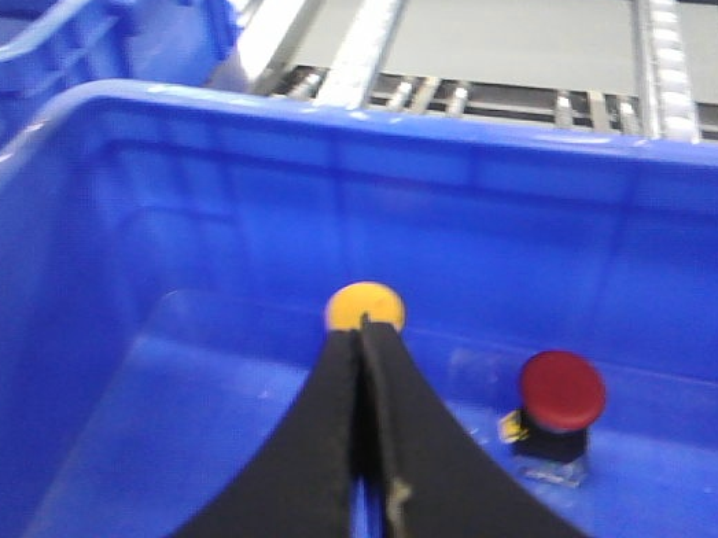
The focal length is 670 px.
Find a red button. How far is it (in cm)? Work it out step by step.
Location: (562, 387)
Opposite edges: (520, 391), (604, 391)
Span in the image = 604 - 520 = 84 px
Actual span ≈ 3.5 cm
Distance from the camera = focal length * actual span / span in the image = 670 * 3.5 / 84 = 27.9 cm
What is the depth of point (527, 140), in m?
0.292
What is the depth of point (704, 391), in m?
0.362
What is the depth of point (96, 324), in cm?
37.3
